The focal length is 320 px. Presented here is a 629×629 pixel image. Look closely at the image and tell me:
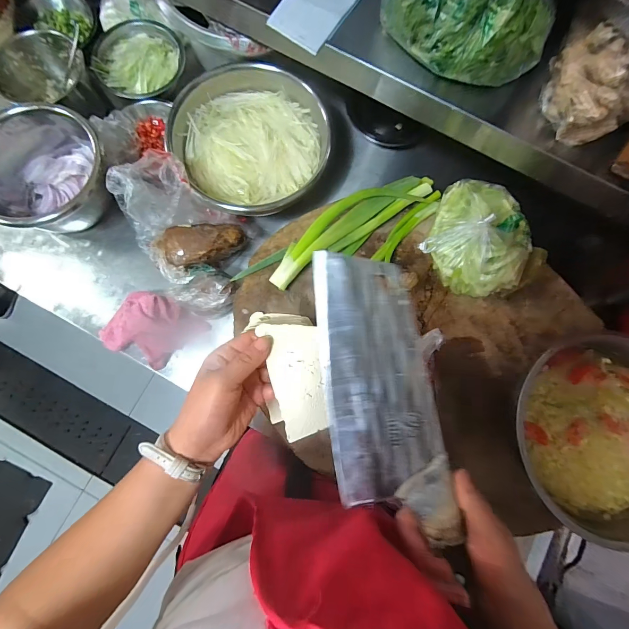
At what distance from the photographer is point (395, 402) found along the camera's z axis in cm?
23.9

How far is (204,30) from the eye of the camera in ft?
1.625

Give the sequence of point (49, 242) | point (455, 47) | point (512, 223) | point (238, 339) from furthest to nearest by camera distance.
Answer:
point (49, 242) > point (512, 223) > point (455, 47) > point (238, 339)

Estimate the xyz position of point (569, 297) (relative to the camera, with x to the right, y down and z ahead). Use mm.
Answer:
(379, -26, 470)

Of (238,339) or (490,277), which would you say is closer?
(238,339)

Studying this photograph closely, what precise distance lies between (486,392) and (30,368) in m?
1.602

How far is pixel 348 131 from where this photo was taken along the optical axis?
2.055 ft

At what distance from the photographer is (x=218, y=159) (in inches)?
21.47

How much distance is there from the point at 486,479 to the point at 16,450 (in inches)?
64.21

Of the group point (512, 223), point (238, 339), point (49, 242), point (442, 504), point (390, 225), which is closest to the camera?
point (442, 504)

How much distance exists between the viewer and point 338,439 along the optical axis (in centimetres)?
24.1

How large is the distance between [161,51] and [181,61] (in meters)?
0.038

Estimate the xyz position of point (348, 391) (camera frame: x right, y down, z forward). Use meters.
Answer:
(0.025, 0.058, 0.238)

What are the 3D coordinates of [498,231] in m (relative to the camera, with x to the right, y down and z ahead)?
(0.244, -0.109, 0.419)

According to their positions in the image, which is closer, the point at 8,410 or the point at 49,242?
the point at 49,242

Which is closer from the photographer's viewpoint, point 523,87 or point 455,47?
point 455,47

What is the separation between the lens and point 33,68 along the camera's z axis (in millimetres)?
591

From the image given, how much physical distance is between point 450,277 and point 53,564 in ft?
1.650

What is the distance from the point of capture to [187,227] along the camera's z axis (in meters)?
0.519

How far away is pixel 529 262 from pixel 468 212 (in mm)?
113

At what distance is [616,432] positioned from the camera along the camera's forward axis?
0.413m

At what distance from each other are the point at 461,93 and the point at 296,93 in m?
0.288

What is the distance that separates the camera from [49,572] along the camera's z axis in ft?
0.786
